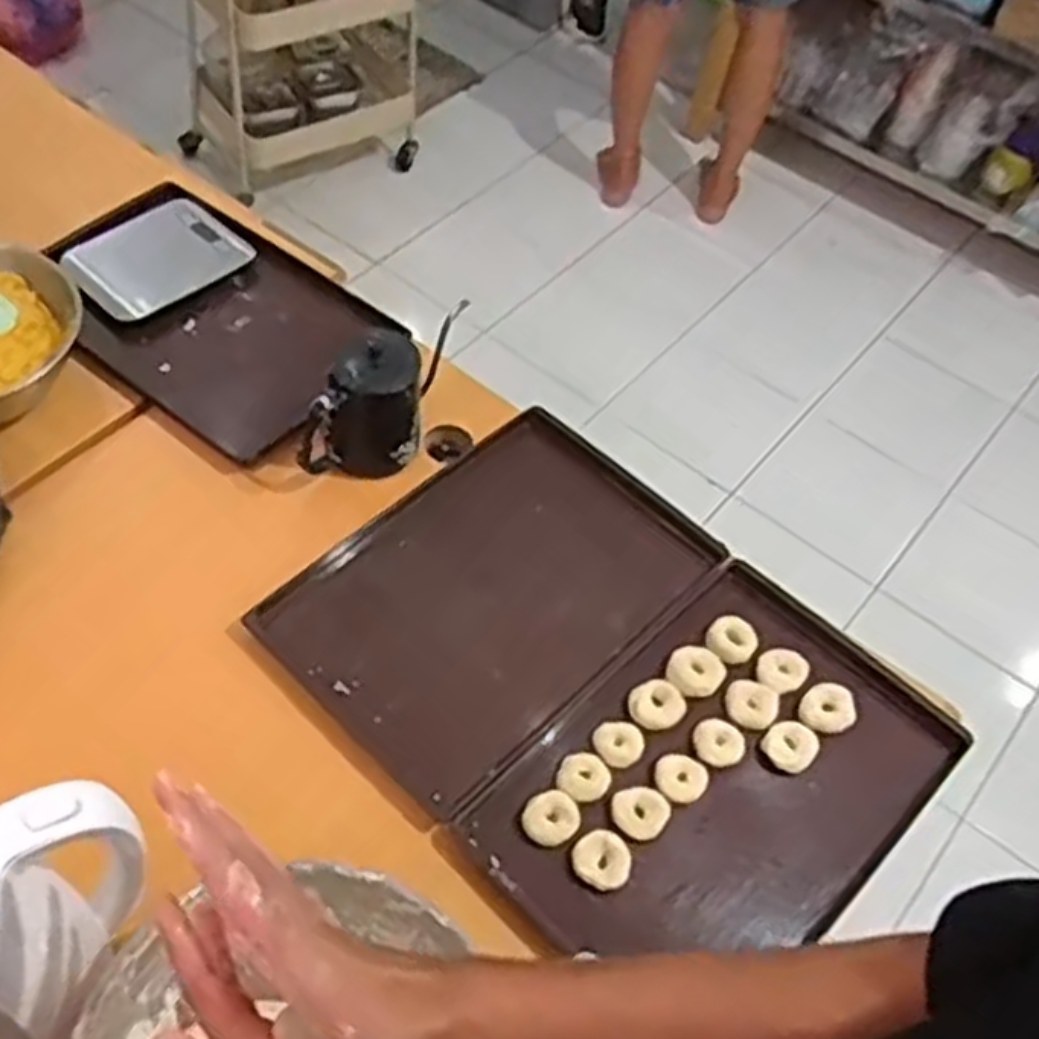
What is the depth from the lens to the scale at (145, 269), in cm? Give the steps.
Edge pixels: (84, 296), (226, 226)
True size across the line of sight ≈ 16.9 cm
Size in the image = √((226 − 84)² + (296 − 226)²) = 158 px
Focal length ≈ 1060 px
Depth = focal length × true size / size in the image = 1060 × 16.9 / 158 = 113.4 cm
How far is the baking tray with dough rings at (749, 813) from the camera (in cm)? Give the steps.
Edge pixels: (554, 950), (861, 647)
True size across the line of sight ≈ 34.3 cm
Size in the image = √((861 − 554)² + (950 − 647)²) = 431 px
Depth = focal length × true size / size in the image = 1060 × 34.3 / 431 = 84.4 cm
